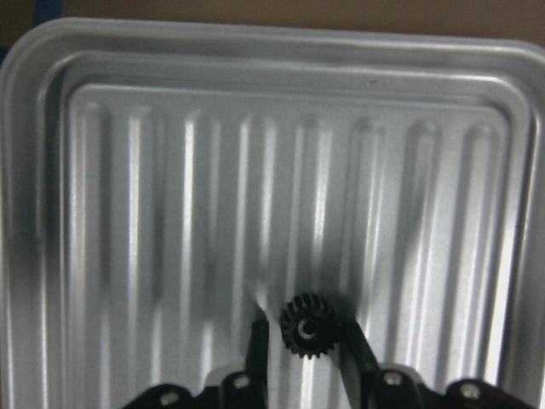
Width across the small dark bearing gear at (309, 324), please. roughly 2 cm
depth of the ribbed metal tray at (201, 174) roughly 14 cm
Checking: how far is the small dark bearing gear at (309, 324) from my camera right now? roughly 15 cm
